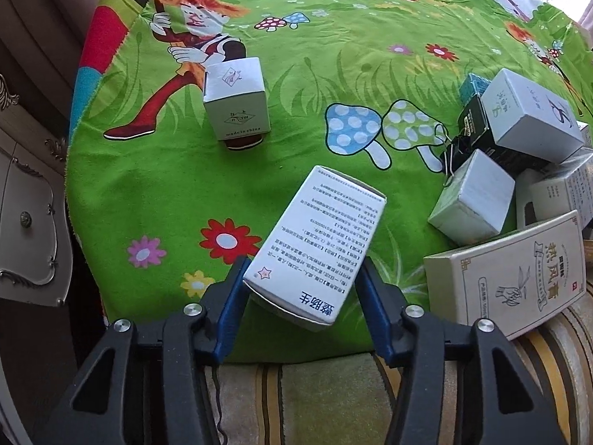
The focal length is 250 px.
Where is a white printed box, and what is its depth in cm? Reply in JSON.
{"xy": [301, 275], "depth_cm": 9.7}
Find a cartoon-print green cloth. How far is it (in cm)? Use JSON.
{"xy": [367, 35], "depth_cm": 23.3}
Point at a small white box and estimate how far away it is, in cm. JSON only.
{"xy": [470, 212], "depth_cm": 11.1}
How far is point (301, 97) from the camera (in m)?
0.194
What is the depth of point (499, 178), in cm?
11.4
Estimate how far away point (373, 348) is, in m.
0.123
